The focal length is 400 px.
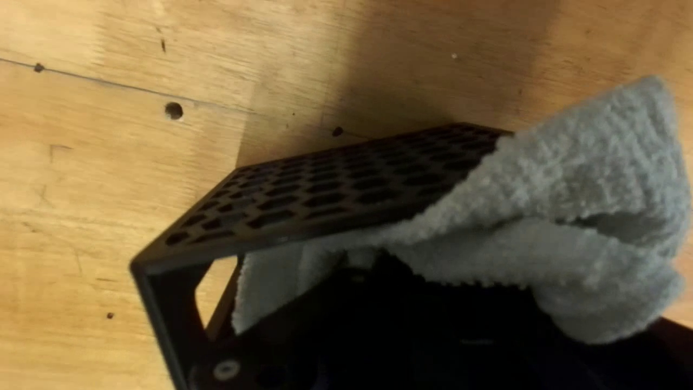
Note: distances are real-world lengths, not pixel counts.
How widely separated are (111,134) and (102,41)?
0.048 m

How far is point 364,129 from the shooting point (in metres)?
0.226

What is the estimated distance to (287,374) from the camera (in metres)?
0.087

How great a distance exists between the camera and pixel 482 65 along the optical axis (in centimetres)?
22.1

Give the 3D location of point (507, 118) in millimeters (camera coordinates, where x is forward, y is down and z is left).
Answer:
(231, -46, -93)

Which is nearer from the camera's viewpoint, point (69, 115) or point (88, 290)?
point (69, 115)

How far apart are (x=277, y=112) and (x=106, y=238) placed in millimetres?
125

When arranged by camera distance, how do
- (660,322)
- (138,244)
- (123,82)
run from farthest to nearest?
(138,244), (123,82), (660,322)

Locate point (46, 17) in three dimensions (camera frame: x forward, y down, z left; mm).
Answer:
(201, -91, 153)

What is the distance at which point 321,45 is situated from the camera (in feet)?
0.699

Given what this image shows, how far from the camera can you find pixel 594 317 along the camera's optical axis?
8.5 cm

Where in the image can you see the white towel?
[585,179]

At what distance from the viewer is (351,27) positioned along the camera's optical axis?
212 mm

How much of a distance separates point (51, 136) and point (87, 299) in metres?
0.099

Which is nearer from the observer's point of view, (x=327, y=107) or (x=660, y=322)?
(x=660, y=322)

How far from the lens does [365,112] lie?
22.4cm

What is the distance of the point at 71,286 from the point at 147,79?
0.437 ft

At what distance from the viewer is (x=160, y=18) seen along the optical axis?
20.5cm
